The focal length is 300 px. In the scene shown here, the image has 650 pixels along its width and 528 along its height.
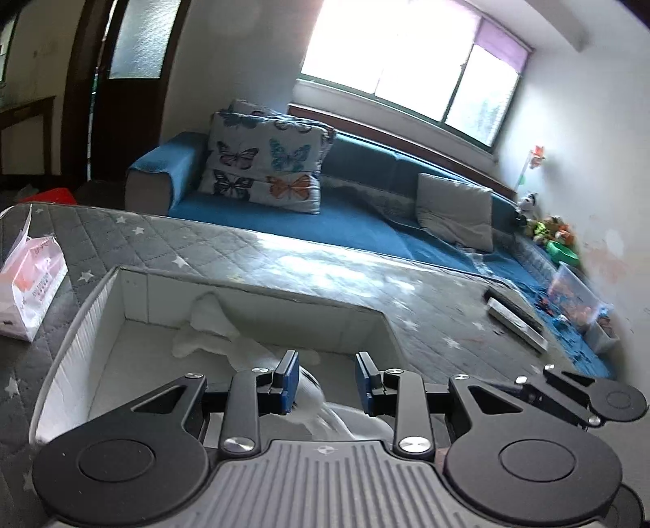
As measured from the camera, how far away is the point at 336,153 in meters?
1.653

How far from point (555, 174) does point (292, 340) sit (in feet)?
8.371

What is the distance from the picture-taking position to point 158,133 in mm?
1498

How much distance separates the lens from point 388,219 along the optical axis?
1688 millimetres

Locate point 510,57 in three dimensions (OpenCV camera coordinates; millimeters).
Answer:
(1761, -2217, 1889)

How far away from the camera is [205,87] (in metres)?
1.392

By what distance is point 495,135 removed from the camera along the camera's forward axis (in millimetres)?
2439

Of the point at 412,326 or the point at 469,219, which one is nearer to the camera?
the point at 412,326

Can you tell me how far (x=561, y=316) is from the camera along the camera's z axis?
136.8 cm

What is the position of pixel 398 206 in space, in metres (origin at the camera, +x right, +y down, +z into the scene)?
(0.445, -0.506, 1.836)

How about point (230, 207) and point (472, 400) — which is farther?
point (230, 207)

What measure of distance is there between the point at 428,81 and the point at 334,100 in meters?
0.916

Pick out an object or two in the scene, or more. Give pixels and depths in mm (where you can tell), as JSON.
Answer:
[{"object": "blue sofa", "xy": [345, 227], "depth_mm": 1439}, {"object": "clear toy bin", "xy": [573, 296]}, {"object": "butterfly pillow", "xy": [264, 162], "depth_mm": 1364}, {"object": "pink tissue pack", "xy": [28, 284]}, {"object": "box", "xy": [162, 296], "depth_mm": 263}]

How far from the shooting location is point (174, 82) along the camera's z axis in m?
1.321

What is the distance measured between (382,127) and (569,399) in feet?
8.258

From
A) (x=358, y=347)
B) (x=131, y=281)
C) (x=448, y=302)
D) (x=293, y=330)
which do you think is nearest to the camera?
(x=131, y=281)

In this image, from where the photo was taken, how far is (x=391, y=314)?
0.433 m

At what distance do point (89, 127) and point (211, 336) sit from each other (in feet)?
7.759
